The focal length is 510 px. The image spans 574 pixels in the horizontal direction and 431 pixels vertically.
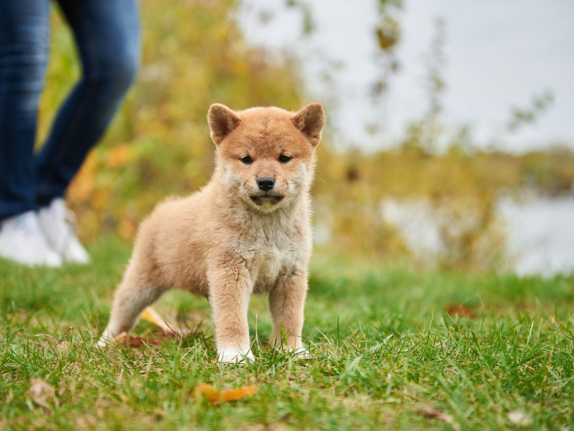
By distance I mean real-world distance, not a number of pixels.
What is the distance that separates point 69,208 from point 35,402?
16.4 feet

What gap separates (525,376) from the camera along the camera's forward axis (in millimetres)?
1917

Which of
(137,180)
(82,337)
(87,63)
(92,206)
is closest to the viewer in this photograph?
(82,337)

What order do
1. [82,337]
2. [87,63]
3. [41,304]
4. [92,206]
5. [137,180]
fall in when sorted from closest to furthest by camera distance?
[82,337] < [41,304] < [87,63] < [92,206] < [137,180]

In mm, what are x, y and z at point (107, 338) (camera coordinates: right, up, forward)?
(-810, -554, 2294)

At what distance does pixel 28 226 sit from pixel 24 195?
240 mm

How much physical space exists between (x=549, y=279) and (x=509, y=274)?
375 millimetres

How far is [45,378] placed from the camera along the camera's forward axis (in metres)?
1.93

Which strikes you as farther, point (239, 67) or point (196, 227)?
point (239, 67)

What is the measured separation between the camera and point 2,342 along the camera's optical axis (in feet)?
7.56

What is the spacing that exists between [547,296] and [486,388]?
260 centimetres

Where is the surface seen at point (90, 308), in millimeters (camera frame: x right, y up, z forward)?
(-1168, -550, 3033)

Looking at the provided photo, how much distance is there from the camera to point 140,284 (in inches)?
106

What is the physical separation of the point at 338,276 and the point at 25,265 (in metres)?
2.59

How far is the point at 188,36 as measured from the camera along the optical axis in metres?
7.56

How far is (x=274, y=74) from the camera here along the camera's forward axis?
8.89 m

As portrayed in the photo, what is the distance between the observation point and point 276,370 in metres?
2.04

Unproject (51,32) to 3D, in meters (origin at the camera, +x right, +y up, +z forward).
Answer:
(-2.76, 2.14, 5.97)

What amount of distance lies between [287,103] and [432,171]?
2578 millimetres

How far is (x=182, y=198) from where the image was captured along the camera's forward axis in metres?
3.01

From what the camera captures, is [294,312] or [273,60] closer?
[294,312]

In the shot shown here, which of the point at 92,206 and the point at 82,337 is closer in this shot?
the point at 82,337

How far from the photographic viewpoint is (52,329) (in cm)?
273
